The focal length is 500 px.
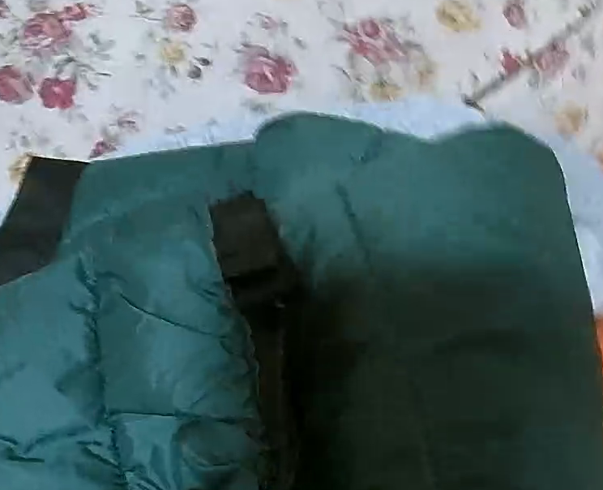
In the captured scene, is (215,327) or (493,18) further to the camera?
(493,18)

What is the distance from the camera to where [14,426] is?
0.109m

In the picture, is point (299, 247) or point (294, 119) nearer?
point (299, 247)

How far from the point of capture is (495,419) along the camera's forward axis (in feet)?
0.325

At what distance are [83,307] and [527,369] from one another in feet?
0.391

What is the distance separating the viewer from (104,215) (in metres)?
0.194

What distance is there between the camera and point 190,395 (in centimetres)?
11.1

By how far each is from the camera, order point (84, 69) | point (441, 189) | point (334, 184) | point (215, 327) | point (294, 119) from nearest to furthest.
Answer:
point (215, 327) < point (441, 189) < point (334, 184) < point (294, 119) < point (84, 69)

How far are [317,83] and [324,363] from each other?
189 millimetres

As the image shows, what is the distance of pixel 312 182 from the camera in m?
0.171

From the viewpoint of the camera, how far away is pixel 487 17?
0.888 feet

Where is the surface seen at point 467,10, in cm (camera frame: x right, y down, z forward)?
(10.2, -14.8, 27.0)

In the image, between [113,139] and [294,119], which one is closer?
[294,119]

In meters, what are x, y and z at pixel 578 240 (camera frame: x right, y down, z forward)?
(0.120, -0.010, 0.196)

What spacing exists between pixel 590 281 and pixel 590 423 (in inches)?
3.99

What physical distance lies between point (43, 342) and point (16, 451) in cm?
3.2

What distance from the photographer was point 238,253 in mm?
128

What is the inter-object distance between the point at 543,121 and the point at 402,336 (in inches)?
9.46

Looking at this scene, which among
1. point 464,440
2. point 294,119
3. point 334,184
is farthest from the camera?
point 294,119

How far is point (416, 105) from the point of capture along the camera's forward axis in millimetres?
256

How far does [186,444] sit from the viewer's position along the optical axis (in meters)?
0.104

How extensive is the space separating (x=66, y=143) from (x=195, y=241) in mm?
152

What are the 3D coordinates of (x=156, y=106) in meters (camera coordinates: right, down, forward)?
(-0.074, -0.078, 0.257)
